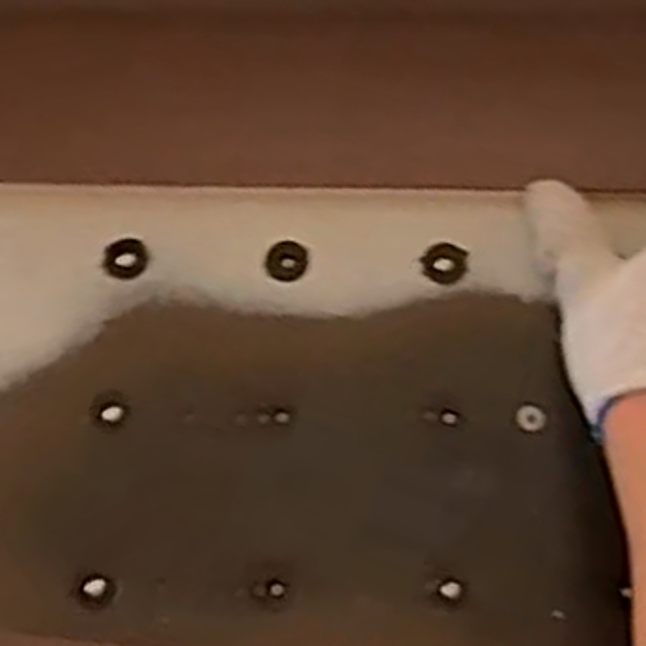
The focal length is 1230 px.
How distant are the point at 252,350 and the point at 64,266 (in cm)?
10.2

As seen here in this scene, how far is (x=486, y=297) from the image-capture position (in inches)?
23.64

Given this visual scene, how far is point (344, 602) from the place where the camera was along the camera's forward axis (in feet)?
1.83

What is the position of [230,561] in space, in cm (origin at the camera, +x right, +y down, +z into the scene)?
(-4.0, 10.4, 56.5)

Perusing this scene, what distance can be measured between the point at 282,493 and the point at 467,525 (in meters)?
0.09

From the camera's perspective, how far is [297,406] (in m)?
0.58

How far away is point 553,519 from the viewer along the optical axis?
0.57 metres

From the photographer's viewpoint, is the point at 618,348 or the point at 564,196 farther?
the point at 564,196

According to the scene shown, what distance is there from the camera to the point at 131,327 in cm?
59.5

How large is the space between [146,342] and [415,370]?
0.420 feet

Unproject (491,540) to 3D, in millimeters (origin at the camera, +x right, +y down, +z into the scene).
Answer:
(76, 97, 569)

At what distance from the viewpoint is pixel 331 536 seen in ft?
1.87

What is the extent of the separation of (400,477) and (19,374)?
18.3 centimetres

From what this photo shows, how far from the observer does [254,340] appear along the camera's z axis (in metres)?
0.59

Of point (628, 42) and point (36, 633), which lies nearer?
point (36, 633)

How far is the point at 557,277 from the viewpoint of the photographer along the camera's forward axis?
0.59m

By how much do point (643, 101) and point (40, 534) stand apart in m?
0.38

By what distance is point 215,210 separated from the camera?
62.1cm

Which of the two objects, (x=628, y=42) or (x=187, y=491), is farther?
(x=628, y=42)

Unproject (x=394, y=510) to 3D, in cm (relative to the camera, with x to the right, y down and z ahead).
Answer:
(3.3, 8.4, 57.2)

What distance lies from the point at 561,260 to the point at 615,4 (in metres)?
0.16
